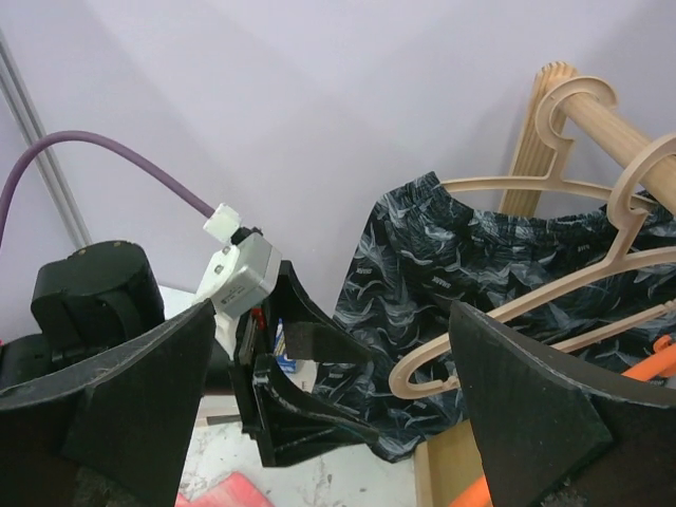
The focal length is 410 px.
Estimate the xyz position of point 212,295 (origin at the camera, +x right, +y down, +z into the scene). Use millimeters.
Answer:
(-73, 24, 245)

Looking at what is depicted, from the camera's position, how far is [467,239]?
0.531m

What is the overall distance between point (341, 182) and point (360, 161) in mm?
55

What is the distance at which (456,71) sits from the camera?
0.563 m

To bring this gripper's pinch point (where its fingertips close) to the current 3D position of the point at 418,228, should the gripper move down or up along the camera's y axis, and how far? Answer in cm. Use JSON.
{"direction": "up", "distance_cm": 5.4}

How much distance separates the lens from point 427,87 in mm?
586

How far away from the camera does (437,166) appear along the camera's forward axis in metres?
0.651

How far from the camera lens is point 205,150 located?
76.6 centimetres

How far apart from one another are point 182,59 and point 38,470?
2.413 feet

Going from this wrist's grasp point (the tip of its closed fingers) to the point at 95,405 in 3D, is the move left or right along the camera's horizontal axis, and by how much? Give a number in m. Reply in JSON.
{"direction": "left", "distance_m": 0.043}

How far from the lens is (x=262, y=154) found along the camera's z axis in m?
0.735

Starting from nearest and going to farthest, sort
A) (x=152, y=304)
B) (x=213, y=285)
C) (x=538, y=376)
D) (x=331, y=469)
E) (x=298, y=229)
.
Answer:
(x=538, y=376)
(x=213, y=285)
(x=152, y=304)
(x=331, y=469)
(x=298, y=229)

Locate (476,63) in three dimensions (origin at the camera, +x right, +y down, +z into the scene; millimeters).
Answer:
(189, -256, 551)

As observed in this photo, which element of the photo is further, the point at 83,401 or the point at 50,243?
the point at 50,243

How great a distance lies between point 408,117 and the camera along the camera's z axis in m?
0.621

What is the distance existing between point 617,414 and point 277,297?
0.941 ft

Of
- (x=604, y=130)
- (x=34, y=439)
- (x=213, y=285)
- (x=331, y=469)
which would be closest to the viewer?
(x=34, y=439)

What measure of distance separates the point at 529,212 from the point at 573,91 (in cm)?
20.0

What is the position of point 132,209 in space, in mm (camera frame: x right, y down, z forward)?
(-457, -101, 922)

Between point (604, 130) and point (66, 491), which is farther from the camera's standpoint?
point (604, 130)

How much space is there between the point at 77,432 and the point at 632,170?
0.356 metres

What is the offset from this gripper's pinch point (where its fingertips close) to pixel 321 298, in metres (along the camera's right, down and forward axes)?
(-0.030, 0.075, 0.755)

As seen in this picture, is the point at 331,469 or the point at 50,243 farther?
the point at 50,243

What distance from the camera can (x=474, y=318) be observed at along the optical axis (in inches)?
4.87

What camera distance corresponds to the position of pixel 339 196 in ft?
2.427

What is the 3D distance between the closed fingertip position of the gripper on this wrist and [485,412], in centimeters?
6.0
